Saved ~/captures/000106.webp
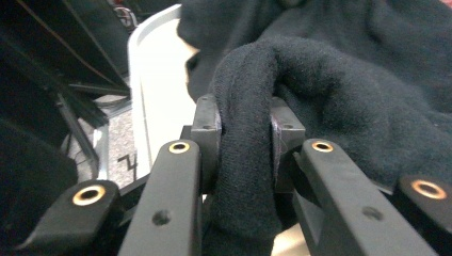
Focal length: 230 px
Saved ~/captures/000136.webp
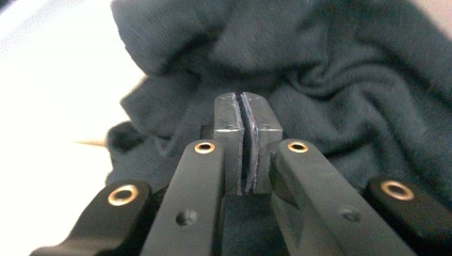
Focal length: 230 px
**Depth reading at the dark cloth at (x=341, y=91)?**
The dark cloth at (x=341, y=91) is at a depth of 9.1 cm.

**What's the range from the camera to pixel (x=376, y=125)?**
The camera is separated from pixel (x=376, y=125) by 8.2 cm.

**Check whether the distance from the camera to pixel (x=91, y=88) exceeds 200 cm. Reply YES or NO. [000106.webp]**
NO

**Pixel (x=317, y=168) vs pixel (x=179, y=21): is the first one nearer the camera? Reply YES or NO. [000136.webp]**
YES

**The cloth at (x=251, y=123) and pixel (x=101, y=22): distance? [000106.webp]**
The estimated distance from pixel (x=101, y=22) to the cloth at (x=251, y=123) is 134.0 cm.

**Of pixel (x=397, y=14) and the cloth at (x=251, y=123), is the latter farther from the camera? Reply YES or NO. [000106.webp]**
NO

